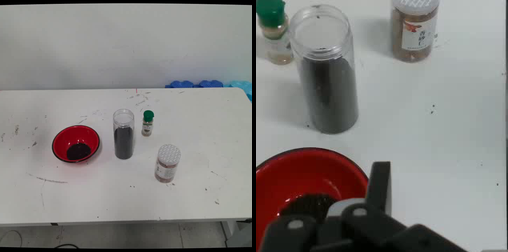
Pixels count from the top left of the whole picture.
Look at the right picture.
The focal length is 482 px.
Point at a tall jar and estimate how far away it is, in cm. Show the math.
Location: (324, 69)
Opposite edges: (299, 71), (354, 66)
Apparent span = sqrt((354 - 299)^2 + (71 - 66)^2) = 55 px
Actual span ≈ 6.0 cm
Depth = focal length * actual span / apparent span = 482 * 6.0 / 55 = 52.6 cm
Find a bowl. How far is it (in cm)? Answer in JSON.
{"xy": [293, 201], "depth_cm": 57.9}
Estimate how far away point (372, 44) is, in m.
0.709
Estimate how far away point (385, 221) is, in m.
0.135
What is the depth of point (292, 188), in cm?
57.7
